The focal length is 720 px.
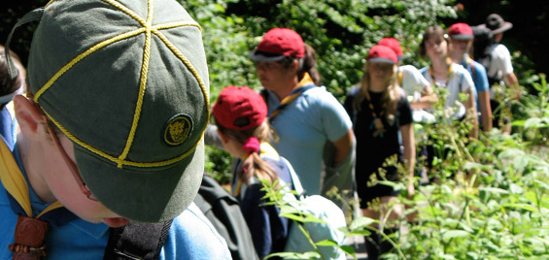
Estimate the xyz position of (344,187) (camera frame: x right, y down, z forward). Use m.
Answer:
(0.47, 0.39, 4.81)

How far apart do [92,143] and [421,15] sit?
8.91 meters

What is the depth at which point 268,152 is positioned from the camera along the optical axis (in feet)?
11.5

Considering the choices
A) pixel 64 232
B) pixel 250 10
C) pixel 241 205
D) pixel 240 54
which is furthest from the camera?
pixel 250 10

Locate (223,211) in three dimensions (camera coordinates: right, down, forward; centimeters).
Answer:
(-15, 24, 213)

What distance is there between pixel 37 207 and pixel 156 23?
1.63 feet

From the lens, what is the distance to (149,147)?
1.22 metres

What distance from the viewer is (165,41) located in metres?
1.20

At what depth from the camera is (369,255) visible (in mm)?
5151

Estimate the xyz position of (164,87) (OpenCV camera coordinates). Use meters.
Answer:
(-0.18, -0.07, 1.17)

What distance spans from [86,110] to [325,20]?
8.02 m

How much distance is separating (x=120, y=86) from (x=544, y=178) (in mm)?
2349

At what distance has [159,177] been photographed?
1.28 meters

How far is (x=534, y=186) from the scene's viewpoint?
253cm

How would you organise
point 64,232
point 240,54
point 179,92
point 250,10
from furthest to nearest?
point 250,10
point 240,54
point 64,232
point 179,92

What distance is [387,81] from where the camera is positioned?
209 inches

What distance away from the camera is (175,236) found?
4.78 ft

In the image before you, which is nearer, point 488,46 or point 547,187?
point 547,187

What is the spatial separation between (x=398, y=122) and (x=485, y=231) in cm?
268

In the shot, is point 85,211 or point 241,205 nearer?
point 85,211

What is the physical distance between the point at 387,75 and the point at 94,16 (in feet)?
14.1

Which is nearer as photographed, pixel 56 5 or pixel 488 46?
pixel 56 5

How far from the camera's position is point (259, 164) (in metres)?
3.28
